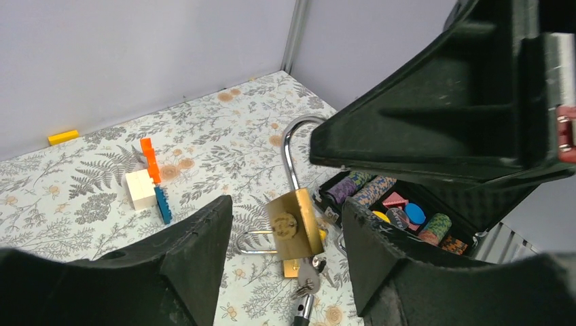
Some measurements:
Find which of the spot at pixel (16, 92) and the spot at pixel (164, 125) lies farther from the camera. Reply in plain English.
Looking at the spot at pixel (16, 92) and the spot at pixel (164, 125), the one further back is the spot at pixel (164, 125).

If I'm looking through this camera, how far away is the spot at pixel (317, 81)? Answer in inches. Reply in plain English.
Looking through the camera, the spot at pixel (317, 81) is about 36 inches away.

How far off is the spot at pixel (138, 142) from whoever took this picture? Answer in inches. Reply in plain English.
The range from the camera to the spot at pixel (138, 142) is 25 inches.

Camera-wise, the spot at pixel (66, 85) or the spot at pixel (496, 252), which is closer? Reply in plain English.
When the spot at pixel (66, 85) and the spot at pixel (496, 252) are compared by distance to the camera, the closer is the spot at pixel (66, 85).

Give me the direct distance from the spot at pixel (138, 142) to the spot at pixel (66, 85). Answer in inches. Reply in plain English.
The spot at pixel (66, 85) lies at a distance from the spot at pixel (138, 142) of about 6 inches.

